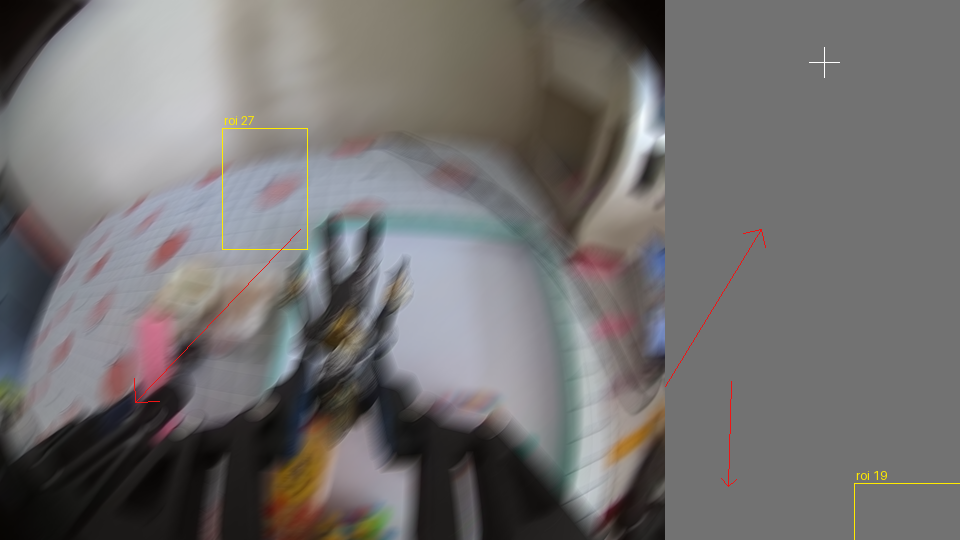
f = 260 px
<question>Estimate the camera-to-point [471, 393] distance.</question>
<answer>16.5 centimetres</answer>
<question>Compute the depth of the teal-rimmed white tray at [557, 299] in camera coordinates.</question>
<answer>16.1 centimetres</answer>
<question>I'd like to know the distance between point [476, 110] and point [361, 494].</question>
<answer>58.3 centimetres</answer>
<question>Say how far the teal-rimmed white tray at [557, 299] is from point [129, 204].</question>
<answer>102.4 centimetres</answer>
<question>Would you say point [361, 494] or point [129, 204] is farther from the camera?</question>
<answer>point [129, 204]</answer>
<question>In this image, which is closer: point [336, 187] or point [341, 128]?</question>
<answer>point [336, 187]</answer>
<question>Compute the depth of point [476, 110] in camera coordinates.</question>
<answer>33.9 centimetres</answer>
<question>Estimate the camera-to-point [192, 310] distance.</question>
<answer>22.1 centimetres</answer>
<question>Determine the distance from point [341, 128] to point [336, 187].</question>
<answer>19.8 centimetres</answer>
